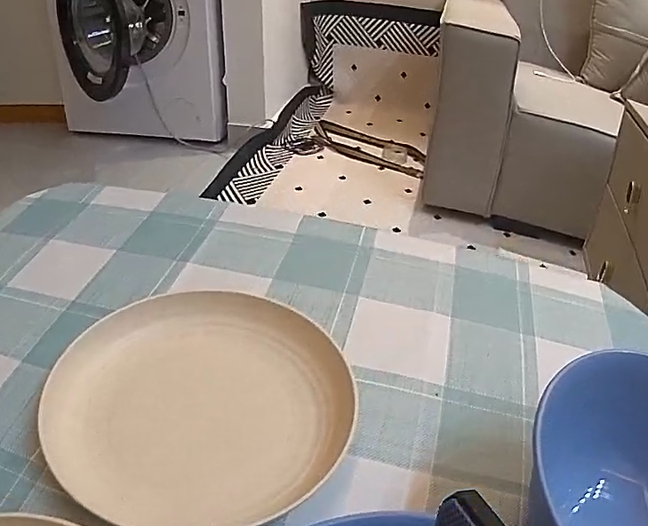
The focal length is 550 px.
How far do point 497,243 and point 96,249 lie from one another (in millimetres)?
1126

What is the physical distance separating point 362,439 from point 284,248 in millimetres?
212

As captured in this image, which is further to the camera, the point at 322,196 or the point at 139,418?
the point at 322,196

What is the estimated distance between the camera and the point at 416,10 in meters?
1.825

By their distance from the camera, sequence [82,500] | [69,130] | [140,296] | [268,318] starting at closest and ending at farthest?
[82,500]
[268,318]
[140,296]
[69,130]

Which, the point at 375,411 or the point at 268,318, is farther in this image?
the point at 268,318

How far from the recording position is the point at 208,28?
1.510 m

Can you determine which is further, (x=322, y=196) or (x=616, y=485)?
(x=322, y=196)

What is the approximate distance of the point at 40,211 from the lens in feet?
1.747

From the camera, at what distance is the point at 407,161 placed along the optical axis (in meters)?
1.714

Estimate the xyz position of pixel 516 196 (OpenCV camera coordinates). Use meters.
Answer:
(0.501, -0.180, 1.351)

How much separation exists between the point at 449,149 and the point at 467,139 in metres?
0.057

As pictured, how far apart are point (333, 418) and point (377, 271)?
0.572ft

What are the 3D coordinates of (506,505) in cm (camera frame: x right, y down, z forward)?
(11.7, 14.0, 29.5)

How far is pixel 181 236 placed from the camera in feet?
1.634

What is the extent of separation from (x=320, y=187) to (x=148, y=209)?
3.387 ft

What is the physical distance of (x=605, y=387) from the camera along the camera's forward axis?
0.284 m

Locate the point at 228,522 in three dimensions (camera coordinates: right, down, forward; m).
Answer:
(-0.048, 0.139, 0.266)

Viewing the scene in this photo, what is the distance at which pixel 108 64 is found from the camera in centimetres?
155.4

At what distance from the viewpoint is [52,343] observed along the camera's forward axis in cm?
37.4

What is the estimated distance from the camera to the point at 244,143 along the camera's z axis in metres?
1.709

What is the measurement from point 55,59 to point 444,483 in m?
2.041

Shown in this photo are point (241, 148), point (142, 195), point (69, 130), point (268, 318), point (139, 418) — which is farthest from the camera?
point (69, 130)
